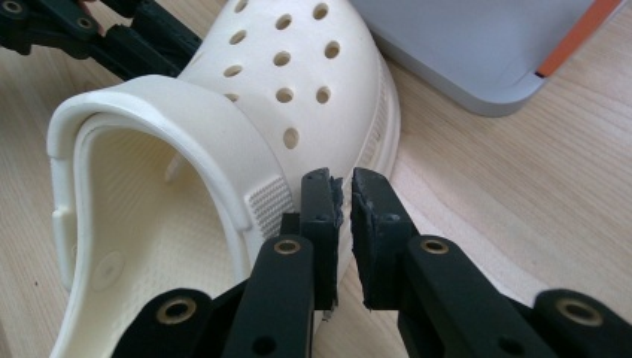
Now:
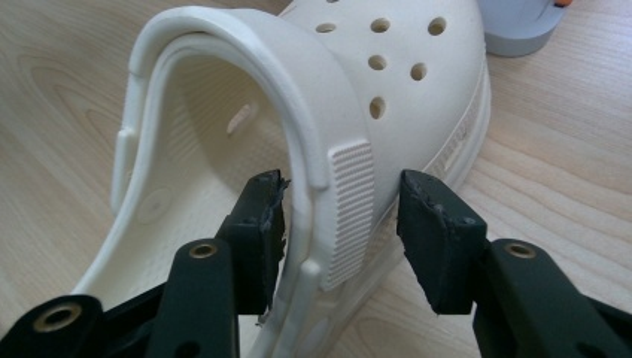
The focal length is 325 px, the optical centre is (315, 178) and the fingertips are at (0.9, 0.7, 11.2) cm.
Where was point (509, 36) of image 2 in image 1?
[482, 96]
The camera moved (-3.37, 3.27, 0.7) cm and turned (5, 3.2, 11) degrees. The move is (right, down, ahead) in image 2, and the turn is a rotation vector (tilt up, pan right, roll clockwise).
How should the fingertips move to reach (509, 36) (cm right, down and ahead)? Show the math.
Match in image 1: (482, 96)
Lens distortion: small
Without the rotation = (482, 96) rotated by (-5, -3.2, -11) degrees = (442, 100)
Disparity in x = 442 - 509 = -67 px
Pixels from centre = 442 - 315 = 127 px
Depth = (focal length * move right - pixels from centre * move ahead) / disparity = (325 * (-3.37) - 127 * 0.7) / (-67) = (-1095.25 - 88.9) / (-67) = -1184.15 / (-67) = 17.7 cm
Right of the camera = (x - centre x) * depth / focal length = (509 - 315) * 17.7 / 325 = 10.6 cm
Down from the camera = (y - centre y) * depth / focal length = (36 - 178) * 17.7 / 325 = -7.7 cm
Offset = (right, down, depth) - fingertips = (10.6, -7.7, 17.7) - (0.9, 0.7, 11.2) = (9.7, -8.4, 6.5) cm
If I closed now, would that point be between the fingertips? no
